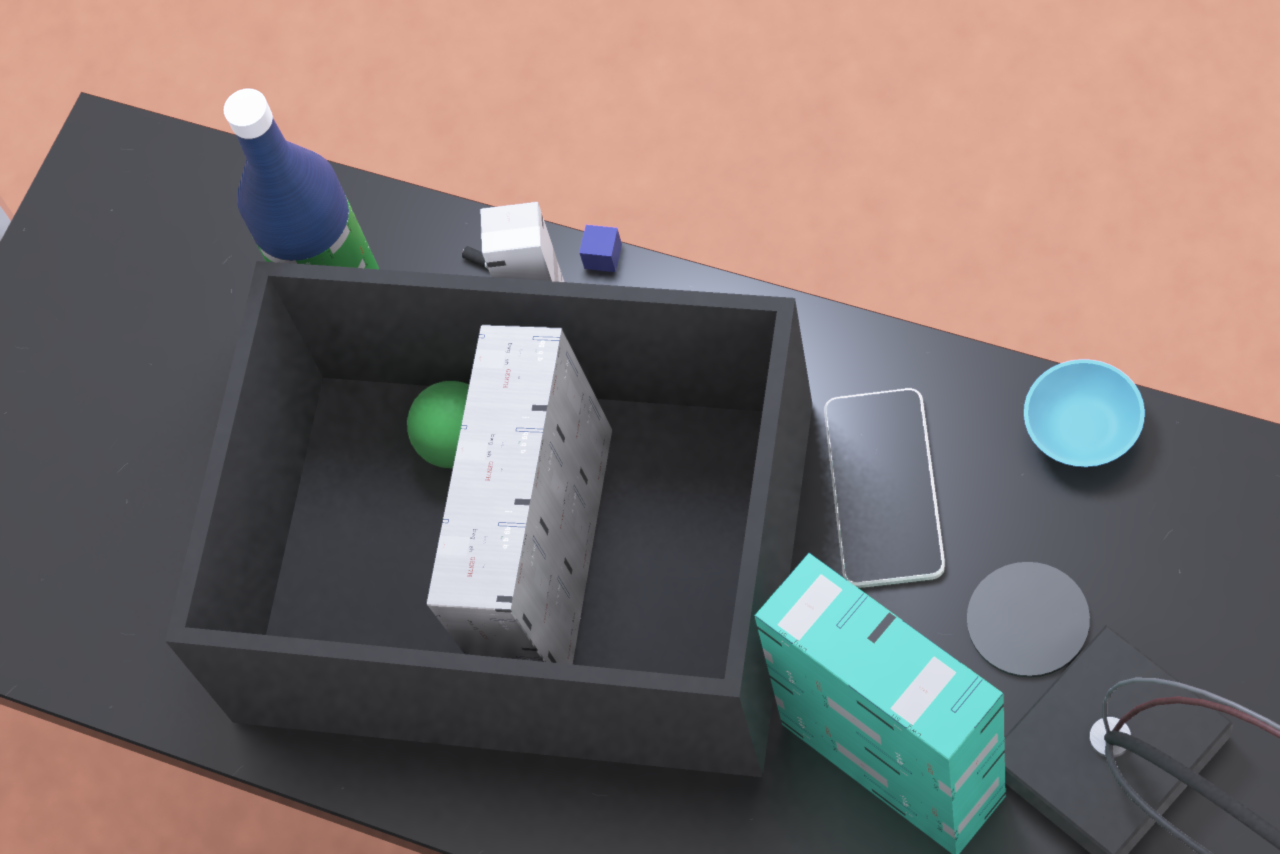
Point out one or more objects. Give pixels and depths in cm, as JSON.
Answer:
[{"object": "block", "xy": [600, 248], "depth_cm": 203.1}, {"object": "box", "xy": [521, 500], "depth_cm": 178.2}]

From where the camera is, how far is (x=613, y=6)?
120.95 inches

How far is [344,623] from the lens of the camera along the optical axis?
76.59 inches

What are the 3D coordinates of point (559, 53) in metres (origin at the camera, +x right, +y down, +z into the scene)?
(-0.095, -0.442, 3.053)

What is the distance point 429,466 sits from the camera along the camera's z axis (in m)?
1.99

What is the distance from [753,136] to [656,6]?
221mm

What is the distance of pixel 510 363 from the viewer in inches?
72.14

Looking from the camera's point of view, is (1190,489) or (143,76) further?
(143,76)

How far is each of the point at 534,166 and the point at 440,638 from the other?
3.792 feet

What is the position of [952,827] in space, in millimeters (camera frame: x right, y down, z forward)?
(212, 271, 1748)

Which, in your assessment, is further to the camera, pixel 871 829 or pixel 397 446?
pixel 397 446

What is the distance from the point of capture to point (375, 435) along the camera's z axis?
79.18 inches

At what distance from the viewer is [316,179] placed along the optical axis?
1.88 m

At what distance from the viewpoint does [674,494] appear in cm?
195.5

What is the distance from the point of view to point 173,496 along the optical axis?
2015 millimetres

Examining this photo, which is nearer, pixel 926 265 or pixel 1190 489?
pixel 1190 489

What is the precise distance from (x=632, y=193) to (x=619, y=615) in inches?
43.89
